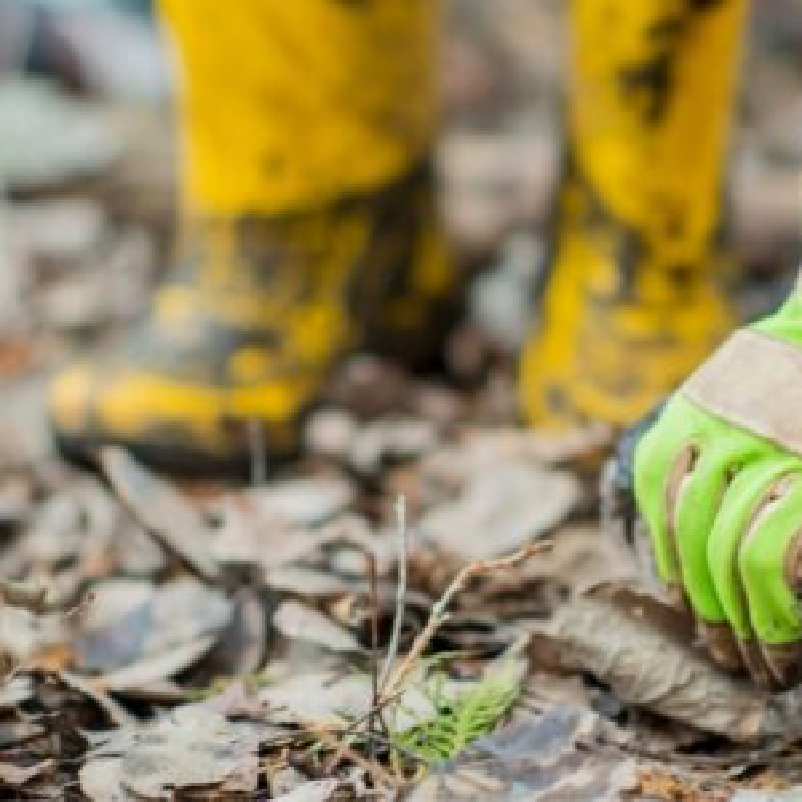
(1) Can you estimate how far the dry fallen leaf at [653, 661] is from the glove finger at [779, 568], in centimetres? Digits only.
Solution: 10
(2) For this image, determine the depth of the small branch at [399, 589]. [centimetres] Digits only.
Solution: 93
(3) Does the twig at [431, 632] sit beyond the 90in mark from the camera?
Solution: no
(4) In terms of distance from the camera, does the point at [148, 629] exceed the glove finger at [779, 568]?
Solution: yes
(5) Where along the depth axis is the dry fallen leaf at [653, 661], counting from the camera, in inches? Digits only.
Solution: 37
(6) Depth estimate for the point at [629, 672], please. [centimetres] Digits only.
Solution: 94
